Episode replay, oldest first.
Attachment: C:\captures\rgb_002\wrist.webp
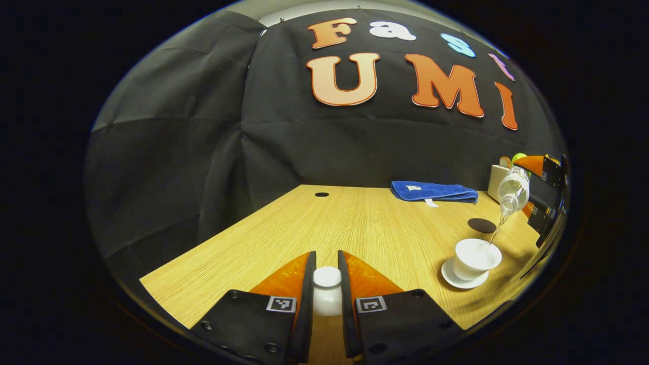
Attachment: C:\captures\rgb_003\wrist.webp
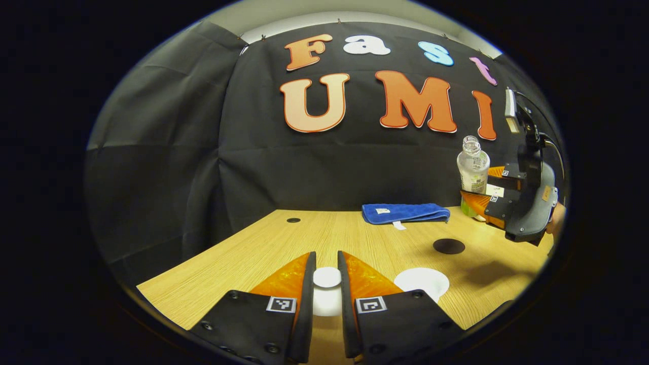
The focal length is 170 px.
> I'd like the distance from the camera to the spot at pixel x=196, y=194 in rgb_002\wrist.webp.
45.1 cm
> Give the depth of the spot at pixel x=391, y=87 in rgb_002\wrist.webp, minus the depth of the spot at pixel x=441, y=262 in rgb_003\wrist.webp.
26.2 cm
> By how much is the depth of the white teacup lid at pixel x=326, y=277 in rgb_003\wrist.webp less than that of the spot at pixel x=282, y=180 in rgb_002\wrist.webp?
63.2 cm
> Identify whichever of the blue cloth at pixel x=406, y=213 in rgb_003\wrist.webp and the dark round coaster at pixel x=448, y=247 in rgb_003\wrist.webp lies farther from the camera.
the blue cloth
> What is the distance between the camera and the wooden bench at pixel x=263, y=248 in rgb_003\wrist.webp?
38.6 cm
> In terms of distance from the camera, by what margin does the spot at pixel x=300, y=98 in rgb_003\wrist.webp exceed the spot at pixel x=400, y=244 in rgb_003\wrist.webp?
23.5 cm
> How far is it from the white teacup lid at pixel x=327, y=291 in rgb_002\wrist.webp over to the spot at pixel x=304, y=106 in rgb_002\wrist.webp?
71.7 cm
